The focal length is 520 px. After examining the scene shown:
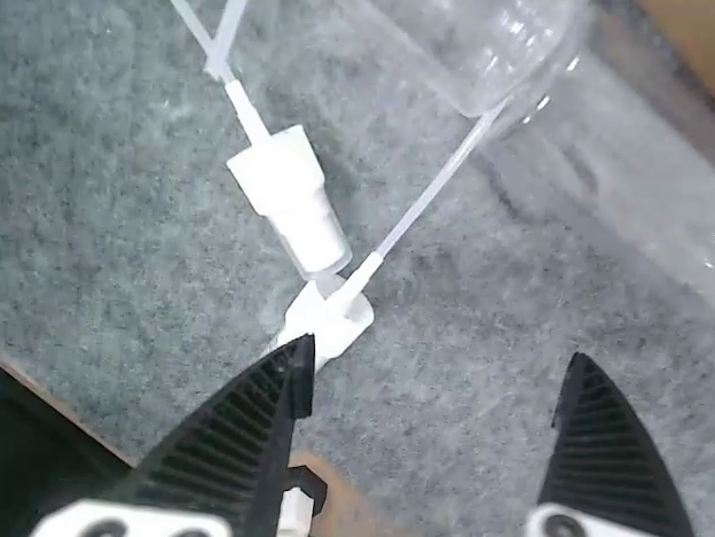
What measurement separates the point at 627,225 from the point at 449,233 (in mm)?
57

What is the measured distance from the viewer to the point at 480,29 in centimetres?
15.0

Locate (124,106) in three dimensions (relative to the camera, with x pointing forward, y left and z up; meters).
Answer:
(0.156, 0.070, 0.049)

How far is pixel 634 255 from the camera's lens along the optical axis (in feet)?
0.567

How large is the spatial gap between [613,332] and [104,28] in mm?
189

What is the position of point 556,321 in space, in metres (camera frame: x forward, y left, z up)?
(0.181, -0.069, -0.018)

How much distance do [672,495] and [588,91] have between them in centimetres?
11.6

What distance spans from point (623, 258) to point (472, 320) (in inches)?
2.10

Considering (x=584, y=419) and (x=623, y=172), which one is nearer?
(x=584, y=419)

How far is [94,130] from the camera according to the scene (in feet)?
0.519

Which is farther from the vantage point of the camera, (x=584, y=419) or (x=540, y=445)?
(x=540, y=445)

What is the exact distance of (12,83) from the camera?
0.505 ft

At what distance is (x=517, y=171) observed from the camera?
0.536 ft

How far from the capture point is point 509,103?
6.16 inches

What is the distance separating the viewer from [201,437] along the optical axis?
0.308 feet

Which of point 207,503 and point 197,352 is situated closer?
point 207,503

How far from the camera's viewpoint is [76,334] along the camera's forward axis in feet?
0.599
